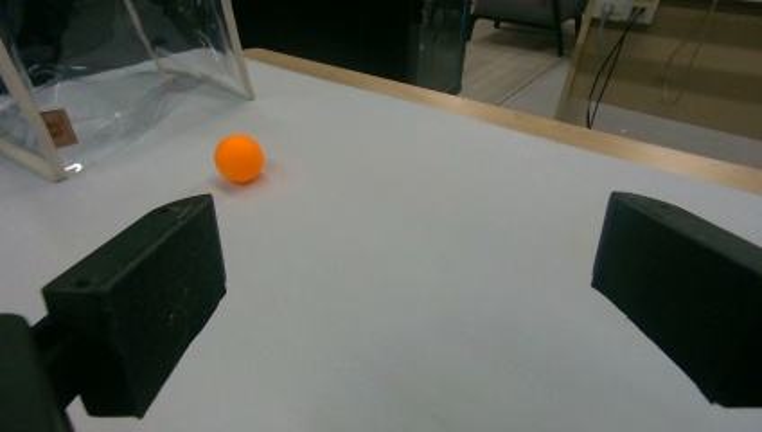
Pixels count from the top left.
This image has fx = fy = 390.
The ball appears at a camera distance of 320 mm.
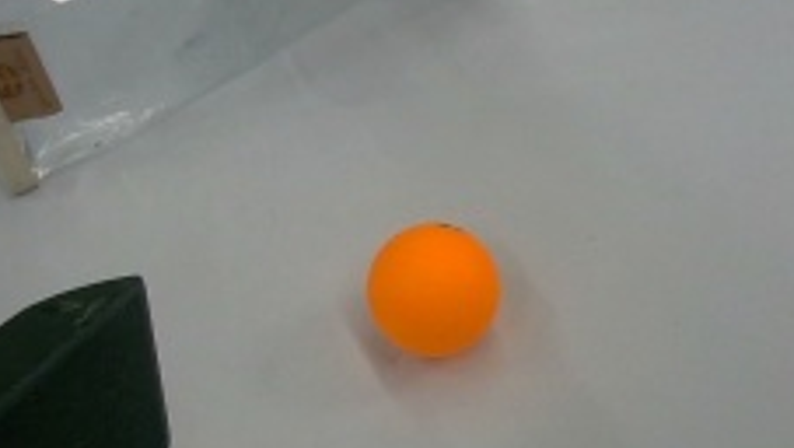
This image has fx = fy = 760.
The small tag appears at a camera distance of 245 mm.
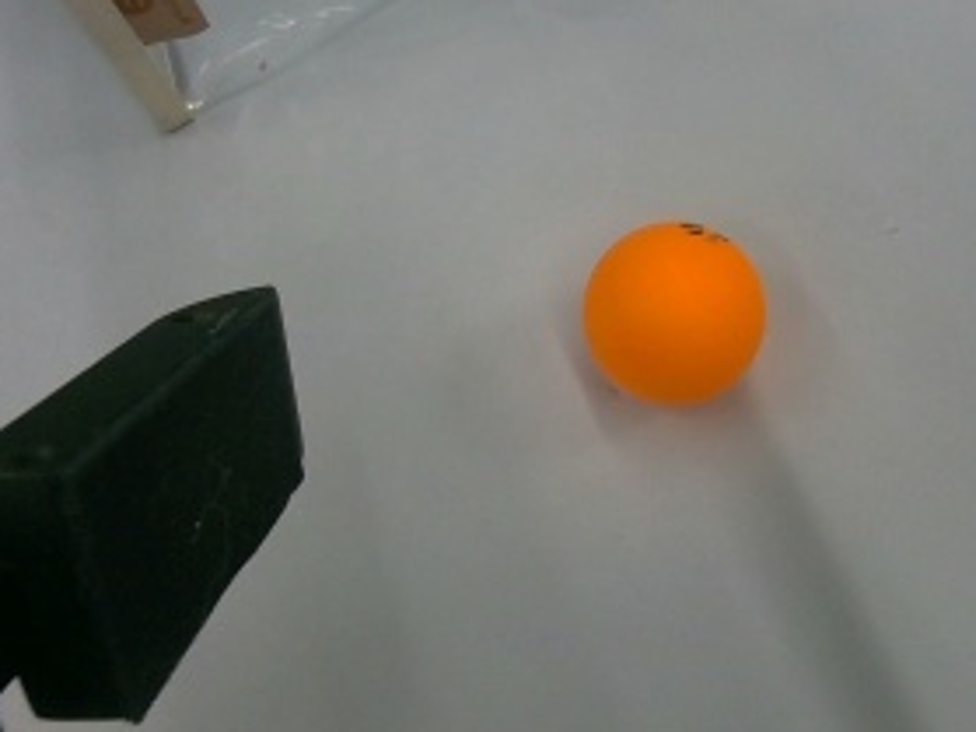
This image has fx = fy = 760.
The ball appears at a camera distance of 152 mm.
